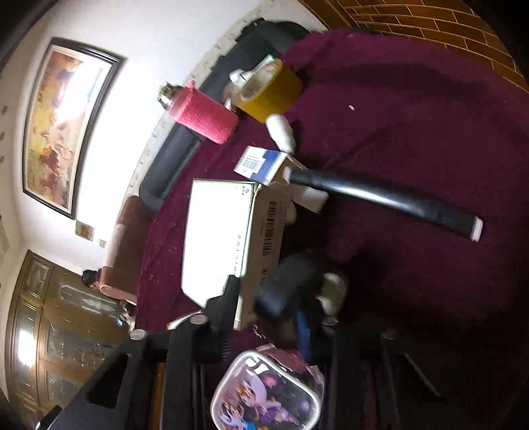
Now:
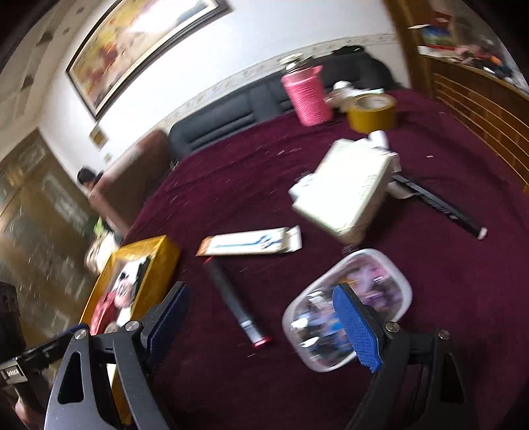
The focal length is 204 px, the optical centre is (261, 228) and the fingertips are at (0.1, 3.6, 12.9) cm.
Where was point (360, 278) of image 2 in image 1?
[253, 383]
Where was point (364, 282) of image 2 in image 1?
[258, 388]
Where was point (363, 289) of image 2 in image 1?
[259, 396]
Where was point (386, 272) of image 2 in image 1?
[278, 375]
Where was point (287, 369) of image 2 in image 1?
out of view
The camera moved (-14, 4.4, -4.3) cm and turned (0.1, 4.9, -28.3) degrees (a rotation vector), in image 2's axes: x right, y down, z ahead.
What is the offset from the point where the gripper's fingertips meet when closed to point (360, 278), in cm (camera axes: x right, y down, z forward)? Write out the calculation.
In image 1: (253, 383)
Lens distortion: too large to triangulate
Depth ≈ 14.5 cm
Right of the camera ≈ 7.9 cm
Down from the camera ≈ 4.0 cm
From the fingertips = (right, down, depth) − fingertips = (7.9, 4.0, 14.5) − (0.1, 3.6, 12.9) = (7.8, 0.4, 1.6) cm
Between the fingers? no
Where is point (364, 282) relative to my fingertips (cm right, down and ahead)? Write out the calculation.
In image 1: (258, 388)
Lens distortion: too large to triangulate
Depth ≈ 14.2 cm
Right of the camera ≈ 8.1 cm
Down from the camera ≈ 4.3 cm
From the fingertips = (right, down, depth) − fingertips = (8.1, 4.3, 14.2) − (0.1, 3.6, 12.9) = (8.0, 0.7, 1.3) cm
Between the fingers? no
